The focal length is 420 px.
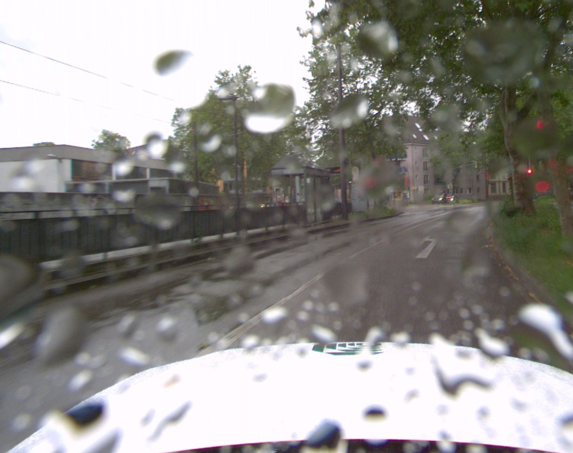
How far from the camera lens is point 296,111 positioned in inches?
1307

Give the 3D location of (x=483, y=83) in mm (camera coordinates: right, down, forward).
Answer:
(6260, -4453, 12314)

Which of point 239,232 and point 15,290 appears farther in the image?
point 239,232

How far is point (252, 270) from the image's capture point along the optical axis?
8.03 m

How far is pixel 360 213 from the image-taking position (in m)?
24.6

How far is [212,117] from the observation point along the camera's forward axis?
50446 mm

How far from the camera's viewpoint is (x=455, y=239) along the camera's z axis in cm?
1139

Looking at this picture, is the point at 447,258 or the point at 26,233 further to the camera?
the point at 447,258

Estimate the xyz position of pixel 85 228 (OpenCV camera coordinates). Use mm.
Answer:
(-3729, -6, 8627)

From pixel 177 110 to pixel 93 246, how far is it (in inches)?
2174

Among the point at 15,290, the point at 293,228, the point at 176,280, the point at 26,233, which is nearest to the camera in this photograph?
the point at 15,290

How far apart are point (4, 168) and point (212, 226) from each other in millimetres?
21542

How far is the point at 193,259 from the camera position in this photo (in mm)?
10341

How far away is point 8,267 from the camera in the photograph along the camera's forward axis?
7.42 m

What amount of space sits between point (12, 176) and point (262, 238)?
69.2 ft

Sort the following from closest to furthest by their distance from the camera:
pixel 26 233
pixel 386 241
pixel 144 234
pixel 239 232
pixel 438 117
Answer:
pixel 26 233
pixel 144 234
pixel 386 241
pixel 239 232
pixel 438 117

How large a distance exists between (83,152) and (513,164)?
2499 cm

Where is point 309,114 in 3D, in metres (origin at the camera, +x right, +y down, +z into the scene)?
(1.96, -8.86, 32.95)

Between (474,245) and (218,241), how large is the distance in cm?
693

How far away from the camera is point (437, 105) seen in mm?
24346

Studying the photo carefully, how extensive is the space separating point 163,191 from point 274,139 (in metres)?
25.3

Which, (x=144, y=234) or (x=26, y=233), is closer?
(x=26, y=233)

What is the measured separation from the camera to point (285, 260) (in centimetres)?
919
